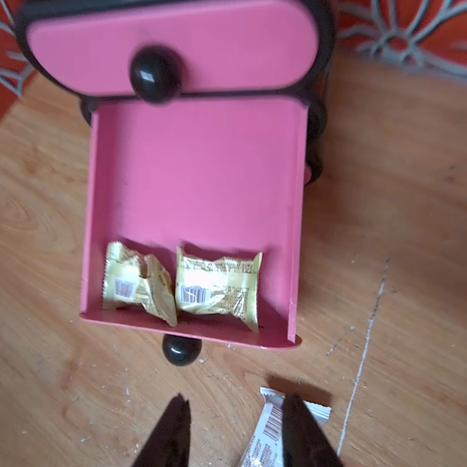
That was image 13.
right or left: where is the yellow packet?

left

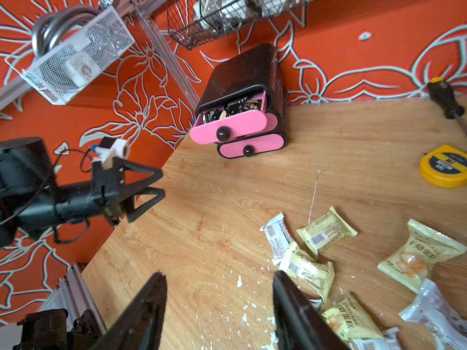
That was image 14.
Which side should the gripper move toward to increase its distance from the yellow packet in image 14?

left

